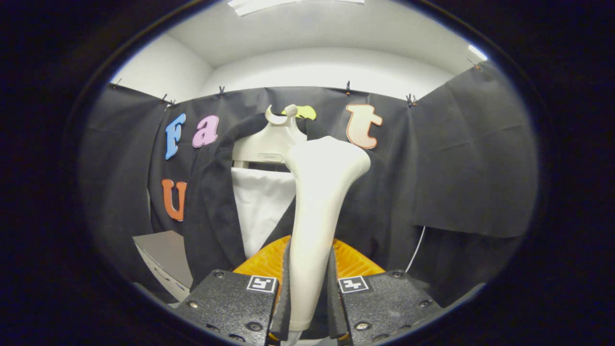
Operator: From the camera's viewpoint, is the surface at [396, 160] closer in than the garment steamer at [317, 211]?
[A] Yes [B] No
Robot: B
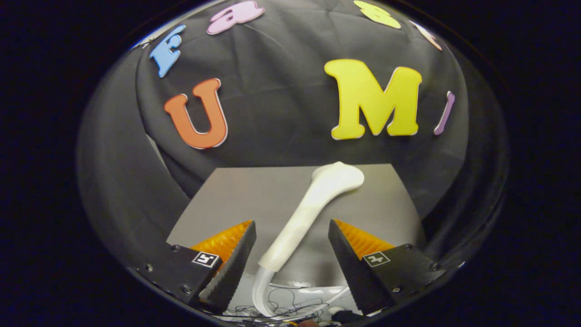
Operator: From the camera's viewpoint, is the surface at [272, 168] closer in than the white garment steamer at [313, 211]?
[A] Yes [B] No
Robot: B
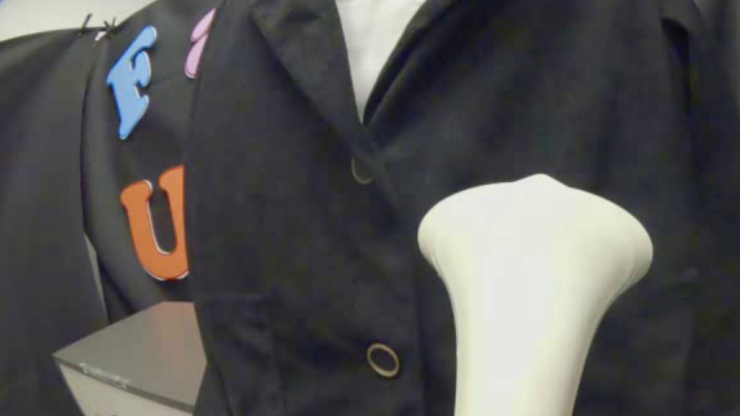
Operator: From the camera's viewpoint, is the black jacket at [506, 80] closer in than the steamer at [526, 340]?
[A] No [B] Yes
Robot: A
